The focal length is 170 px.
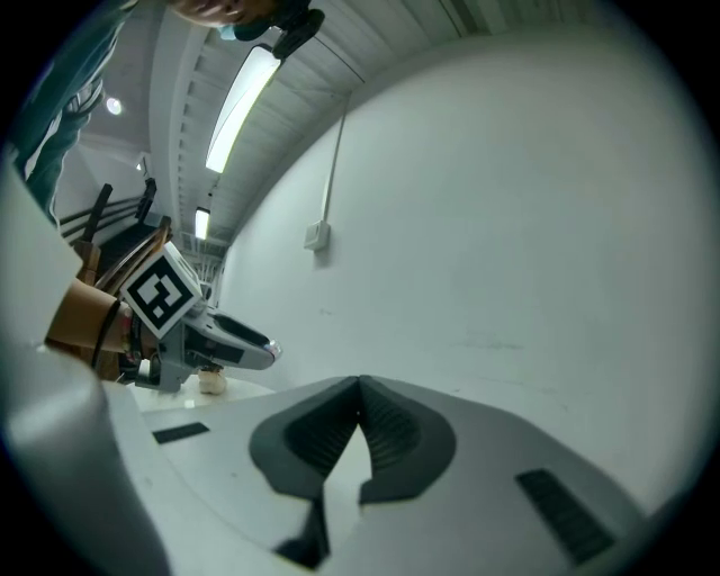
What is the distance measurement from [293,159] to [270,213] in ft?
1.695

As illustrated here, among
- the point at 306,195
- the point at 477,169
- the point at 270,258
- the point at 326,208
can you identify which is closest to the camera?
the point at 477,169

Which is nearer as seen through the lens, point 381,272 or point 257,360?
point 257,360

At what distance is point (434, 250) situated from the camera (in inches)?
12.80

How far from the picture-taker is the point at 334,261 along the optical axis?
527 mm

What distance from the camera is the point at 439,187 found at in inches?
13.07

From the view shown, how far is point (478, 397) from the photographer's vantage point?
8.89 inches

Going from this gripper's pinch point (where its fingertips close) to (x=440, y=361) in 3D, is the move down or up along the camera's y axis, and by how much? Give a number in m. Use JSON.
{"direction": "down", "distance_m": 0.075}

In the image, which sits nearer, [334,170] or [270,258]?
[334,170]

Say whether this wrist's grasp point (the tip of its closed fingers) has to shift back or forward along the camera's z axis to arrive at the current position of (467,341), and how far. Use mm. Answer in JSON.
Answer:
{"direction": "forward", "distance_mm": 153}

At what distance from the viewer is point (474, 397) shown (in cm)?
23.1

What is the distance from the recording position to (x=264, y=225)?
1196mm

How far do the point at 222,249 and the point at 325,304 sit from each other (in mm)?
4433

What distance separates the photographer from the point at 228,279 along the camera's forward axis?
6.985 feet

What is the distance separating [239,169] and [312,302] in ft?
6.967

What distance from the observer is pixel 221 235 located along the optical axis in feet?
9.353

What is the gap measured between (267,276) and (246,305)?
0.443 m

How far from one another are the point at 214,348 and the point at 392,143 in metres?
0.682

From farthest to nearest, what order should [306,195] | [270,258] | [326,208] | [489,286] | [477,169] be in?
[270,258] > [306,195] > [326,208] > [477,169] > [489,286]

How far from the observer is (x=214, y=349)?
0.151 metres

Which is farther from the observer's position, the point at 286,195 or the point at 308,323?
the point at 286,195

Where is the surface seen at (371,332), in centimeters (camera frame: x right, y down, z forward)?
(2.8, 9.5, 39.5)

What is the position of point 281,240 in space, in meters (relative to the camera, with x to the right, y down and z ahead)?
(-0.431, -0.288, 0.866)

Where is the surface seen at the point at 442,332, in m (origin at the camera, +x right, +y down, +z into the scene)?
(0.152, 0.074, 0.291)

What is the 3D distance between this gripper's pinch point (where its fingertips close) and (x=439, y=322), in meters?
0.247

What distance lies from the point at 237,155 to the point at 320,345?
7.054 feet

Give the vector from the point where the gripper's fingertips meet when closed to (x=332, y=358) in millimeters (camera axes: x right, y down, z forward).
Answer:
(-72, 136, 359)
